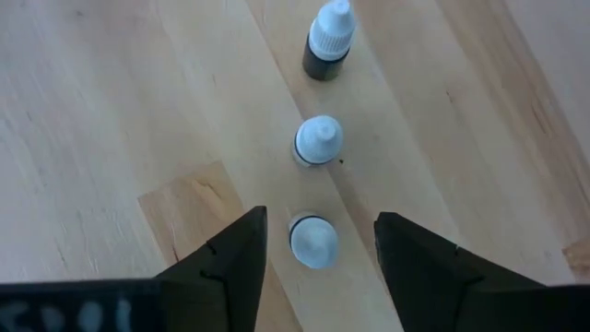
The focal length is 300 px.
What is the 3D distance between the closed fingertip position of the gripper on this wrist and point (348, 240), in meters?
0.040

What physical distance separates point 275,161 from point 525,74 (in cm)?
13.8

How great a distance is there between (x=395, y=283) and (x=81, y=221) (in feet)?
0.452

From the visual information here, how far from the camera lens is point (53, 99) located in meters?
0.139

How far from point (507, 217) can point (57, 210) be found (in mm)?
217

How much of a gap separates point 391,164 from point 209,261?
0.107 metres

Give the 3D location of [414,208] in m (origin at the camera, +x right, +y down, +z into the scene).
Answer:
(0.058, 0.020, 0.147)

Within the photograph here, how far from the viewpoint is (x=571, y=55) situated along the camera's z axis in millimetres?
157

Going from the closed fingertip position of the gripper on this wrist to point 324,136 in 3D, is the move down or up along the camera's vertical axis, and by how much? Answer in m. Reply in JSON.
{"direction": "up", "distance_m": 0.030}

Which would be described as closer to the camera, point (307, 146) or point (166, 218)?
point (307, 146)

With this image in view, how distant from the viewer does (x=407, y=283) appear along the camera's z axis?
0.082 m

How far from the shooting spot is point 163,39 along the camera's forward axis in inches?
5.67

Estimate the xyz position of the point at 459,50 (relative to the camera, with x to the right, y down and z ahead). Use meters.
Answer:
(0.084, -0.061, 0.153)

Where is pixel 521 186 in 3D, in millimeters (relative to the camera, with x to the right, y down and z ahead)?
(114, 9, 151)

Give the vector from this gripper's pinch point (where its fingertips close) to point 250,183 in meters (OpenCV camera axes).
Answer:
(-0.033, -0.012, 0.033)

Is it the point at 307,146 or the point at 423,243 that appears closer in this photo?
the point at 423,243

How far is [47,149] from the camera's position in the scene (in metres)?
0.137

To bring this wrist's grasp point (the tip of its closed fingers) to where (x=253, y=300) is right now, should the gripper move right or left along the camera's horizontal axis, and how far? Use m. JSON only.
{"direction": "left", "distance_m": 0.023}

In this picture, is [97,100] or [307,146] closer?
[307,146]

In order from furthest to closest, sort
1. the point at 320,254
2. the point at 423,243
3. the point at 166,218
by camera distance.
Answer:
the point at 166,218, the point at 320,254, the point at 423,243

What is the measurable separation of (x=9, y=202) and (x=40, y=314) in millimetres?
141

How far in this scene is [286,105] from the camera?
146 mm

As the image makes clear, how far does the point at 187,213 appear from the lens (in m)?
0.140

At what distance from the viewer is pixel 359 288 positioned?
143 mm

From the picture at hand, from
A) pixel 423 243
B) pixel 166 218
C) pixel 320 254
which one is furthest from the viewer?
pixel 166 218

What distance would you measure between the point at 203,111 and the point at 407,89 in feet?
0.333

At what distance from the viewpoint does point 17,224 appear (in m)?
0.135
